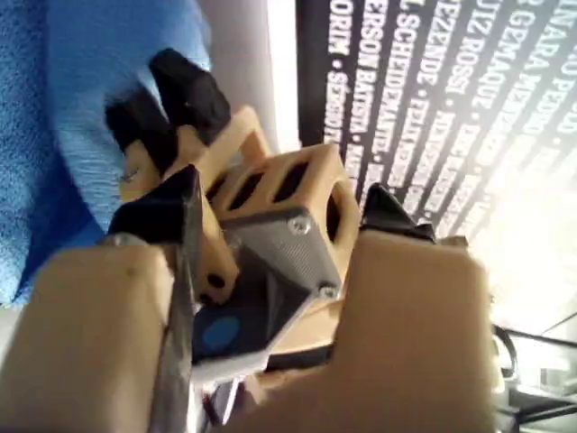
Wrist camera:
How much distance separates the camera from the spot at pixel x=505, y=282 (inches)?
The camera is 47.1 inches from the spot at pixel x=505, y=282.
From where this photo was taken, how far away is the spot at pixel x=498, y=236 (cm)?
Somewhere near 100.9 centimeters.
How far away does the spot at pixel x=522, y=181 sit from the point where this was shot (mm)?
That's 825 millimeters.
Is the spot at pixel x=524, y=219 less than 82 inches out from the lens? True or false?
True
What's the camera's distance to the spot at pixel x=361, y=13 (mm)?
That's 612 millimeters.
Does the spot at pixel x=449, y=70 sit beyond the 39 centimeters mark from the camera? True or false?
True
